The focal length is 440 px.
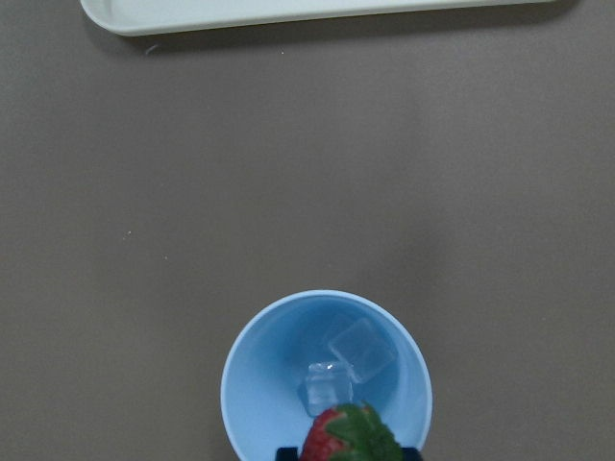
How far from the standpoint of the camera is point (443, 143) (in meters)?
0.249

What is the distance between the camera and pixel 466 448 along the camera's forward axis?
0.231 meters

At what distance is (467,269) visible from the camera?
0.789ft

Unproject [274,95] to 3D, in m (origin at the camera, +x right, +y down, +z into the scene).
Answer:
(-0.020, -0.079, 0.263)

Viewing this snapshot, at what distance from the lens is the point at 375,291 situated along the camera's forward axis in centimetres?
24.5

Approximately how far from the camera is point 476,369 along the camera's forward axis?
0.235 meters

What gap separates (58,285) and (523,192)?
10.77 inches

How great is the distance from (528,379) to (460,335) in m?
0.040

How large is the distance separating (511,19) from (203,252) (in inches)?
8.68

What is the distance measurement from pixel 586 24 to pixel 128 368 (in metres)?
0.324

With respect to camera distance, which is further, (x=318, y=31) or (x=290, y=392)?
(x=318, y=31)

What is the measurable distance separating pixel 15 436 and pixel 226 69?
25.1 centimetres

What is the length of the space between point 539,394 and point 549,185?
0.110 m

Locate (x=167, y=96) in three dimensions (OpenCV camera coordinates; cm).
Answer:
(-8.6, -8.1, 27.1)

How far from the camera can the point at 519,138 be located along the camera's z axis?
24.4 centimetres

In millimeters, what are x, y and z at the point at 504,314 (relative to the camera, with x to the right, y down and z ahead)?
(104, 45, 236)

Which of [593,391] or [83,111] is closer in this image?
[593,391]

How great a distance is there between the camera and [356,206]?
9.88 inches

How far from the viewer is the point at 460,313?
0.783 feet

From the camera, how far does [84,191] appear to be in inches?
10.66
